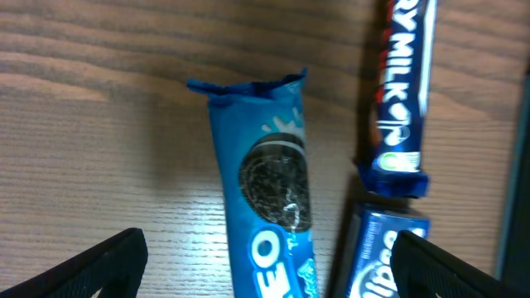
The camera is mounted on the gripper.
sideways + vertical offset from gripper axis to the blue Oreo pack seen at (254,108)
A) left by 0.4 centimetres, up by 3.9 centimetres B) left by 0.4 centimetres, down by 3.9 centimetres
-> A
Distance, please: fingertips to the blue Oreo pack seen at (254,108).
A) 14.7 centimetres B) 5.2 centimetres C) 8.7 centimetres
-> B
